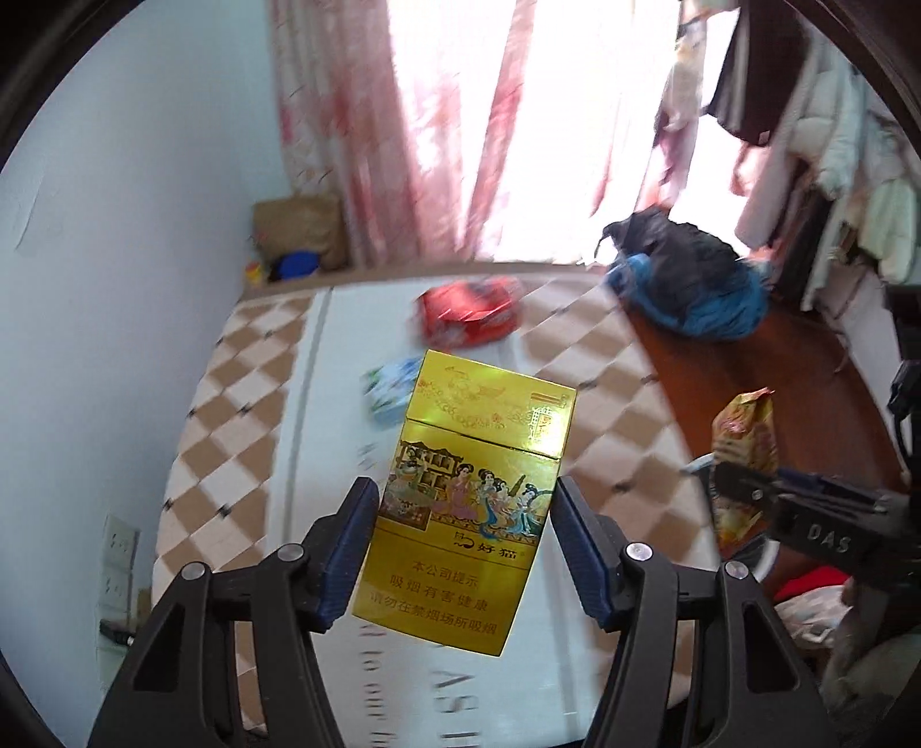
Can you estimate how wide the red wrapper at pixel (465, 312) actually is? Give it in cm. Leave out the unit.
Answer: 7.3
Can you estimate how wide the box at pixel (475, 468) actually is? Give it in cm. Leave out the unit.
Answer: 4.9
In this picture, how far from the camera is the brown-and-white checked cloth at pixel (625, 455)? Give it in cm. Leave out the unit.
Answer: 31.0
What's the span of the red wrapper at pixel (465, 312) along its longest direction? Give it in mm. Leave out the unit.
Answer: 105
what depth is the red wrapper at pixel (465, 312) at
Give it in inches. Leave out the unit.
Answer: 13.9
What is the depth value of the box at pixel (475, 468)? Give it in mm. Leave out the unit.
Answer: 101
